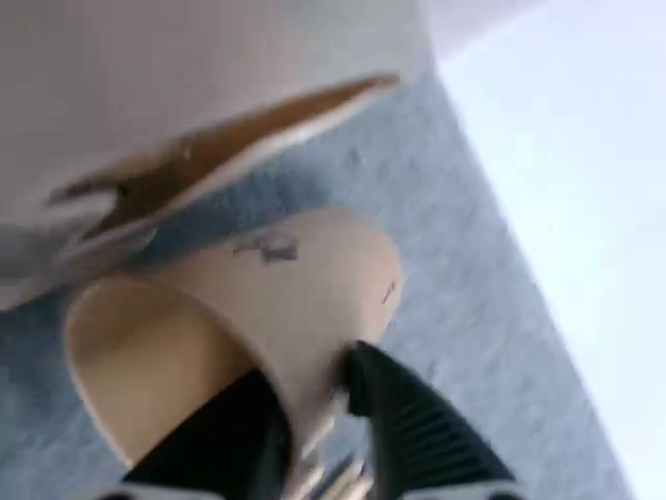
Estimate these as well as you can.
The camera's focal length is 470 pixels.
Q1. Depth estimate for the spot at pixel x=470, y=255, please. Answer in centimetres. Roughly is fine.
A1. 26 cm.

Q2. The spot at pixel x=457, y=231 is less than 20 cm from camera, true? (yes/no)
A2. No.

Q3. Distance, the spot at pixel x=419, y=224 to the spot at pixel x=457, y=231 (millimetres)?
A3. 29 mm.

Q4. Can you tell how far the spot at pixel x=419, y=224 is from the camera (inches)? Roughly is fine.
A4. 9 in.

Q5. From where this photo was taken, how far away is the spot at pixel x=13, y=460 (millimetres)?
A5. 121 mm.

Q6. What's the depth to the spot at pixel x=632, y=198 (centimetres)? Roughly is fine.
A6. 27 cm.

